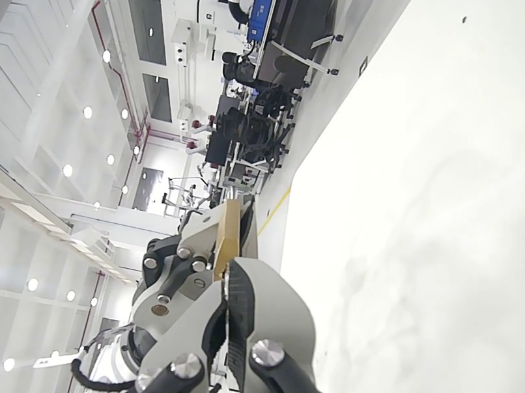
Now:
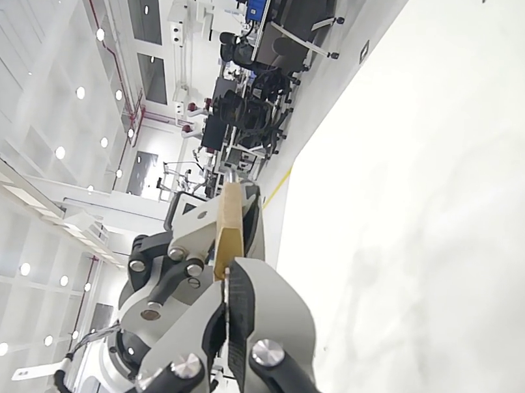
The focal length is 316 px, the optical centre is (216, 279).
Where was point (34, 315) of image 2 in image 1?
[40, 330]
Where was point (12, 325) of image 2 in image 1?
[18, 341]
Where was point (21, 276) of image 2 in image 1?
[29, 291]
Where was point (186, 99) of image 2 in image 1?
[190, 117]
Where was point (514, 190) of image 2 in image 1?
[492, 192]
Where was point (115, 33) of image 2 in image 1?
[121, 55]
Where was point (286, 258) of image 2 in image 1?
[288, 268]
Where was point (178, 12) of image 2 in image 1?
[181, 34]
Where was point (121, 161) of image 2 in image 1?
[127, 177]
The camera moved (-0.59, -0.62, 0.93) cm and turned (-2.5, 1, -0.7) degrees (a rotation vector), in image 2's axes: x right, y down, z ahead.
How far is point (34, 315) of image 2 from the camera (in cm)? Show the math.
Match in image 1: (40, 330)
Lens distortion: too large to triangulate
Estimated depth ≈ 491.9 cm
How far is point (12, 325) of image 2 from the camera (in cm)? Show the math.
Match in image 1: (18, 341)
Lens distortion: too large to triangulate
Estimated depth ≈ 442.6 cm
